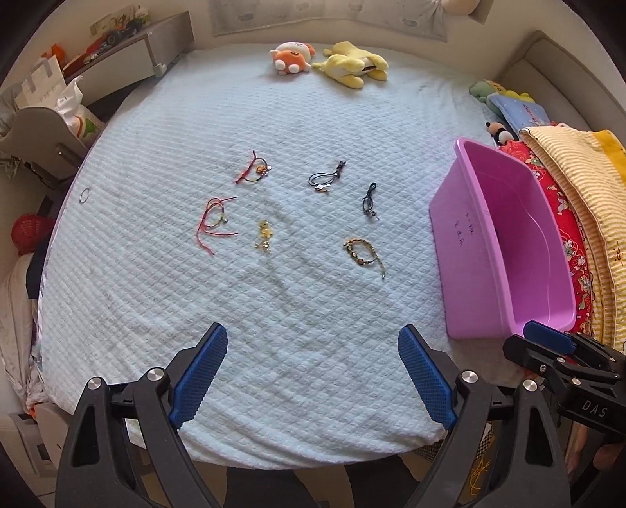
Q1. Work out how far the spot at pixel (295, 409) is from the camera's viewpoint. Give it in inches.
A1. Somewhere near 13.0 in.

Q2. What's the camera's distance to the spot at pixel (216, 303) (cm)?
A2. It's 37.7 cm away.

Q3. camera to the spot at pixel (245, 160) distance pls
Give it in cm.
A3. 48.4 cm.

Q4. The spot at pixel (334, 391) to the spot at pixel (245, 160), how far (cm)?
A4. It comes to 49.0 cm.

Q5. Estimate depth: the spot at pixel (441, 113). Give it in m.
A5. Estimated at 0.642 m.

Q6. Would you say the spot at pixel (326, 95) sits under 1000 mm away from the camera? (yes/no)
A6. yes

